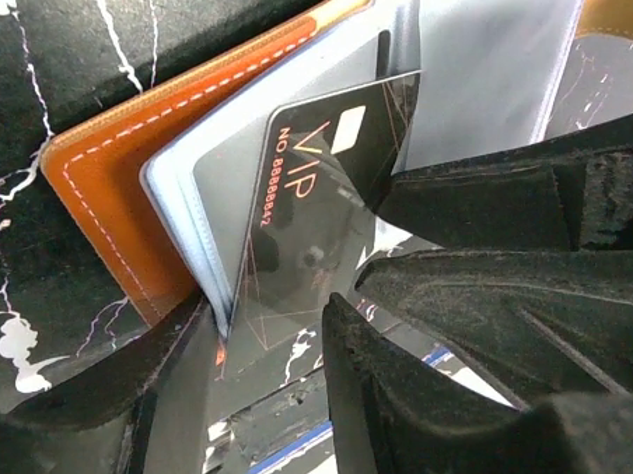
the spot at pixel (123, 371) depth (m) = 0.084
the spot at pixel (531, 169) depth (m) = 0.145
the spot at pixel (346, 271) depth (m) = 0.173
the spot at pixel (454, 325) depth (m) = 0.139
